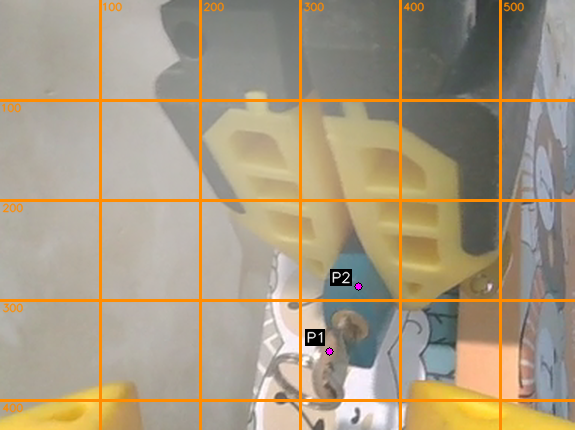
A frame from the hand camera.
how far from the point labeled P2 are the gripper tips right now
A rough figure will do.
About 3 cm
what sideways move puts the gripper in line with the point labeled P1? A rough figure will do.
Right: 1 cm
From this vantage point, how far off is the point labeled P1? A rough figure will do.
About 12 cm
